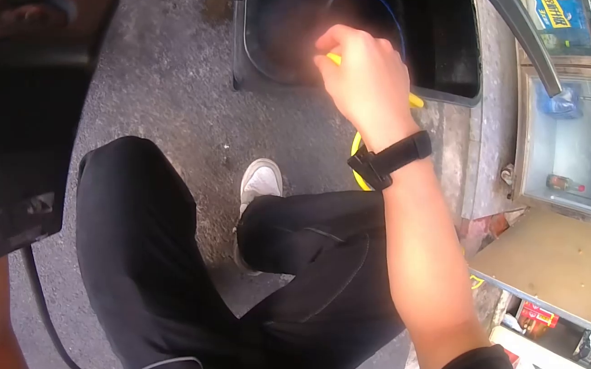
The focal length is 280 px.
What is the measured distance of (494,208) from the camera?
1120mm

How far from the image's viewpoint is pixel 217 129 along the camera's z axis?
2.064 feet

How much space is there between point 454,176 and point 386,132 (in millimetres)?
970

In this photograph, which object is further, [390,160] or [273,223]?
[273,223]

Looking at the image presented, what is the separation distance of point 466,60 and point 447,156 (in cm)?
50.2

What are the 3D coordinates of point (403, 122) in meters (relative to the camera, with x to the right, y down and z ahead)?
(0.092, -0.053, 0.223)

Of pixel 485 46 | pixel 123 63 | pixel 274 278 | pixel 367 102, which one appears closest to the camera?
pixel 367 102

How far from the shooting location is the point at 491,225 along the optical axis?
3.844ft

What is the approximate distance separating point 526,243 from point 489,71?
3.026ft

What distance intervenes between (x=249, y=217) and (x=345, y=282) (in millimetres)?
286

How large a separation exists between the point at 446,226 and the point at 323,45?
0.749ft

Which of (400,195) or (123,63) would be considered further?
(123,63)

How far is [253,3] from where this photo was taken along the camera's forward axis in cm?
28.3

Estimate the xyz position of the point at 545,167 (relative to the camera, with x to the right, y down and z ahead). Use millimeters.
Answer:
(1350, -106, 1064)

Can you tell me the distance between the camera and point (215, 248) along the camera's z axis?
66.8 cm

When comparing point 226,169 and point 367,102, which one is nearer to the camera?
point 367,102

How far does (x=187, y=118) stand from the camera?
0.60 meters

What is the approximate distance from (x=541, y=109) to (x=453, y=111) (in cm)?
57.6

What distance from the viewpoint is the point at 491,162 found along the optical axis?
1.02 meters

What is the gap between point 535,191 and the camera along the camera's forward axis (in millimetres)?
1074

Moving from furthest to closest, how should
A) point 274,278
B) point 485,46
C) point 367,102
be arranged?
1. point 485,46
2. point 274,278
3. point 367,102

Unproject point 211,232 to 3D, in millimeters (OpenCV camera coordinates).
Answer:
(-206, 116, 658)

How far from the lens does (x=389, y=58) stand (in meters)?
0.23
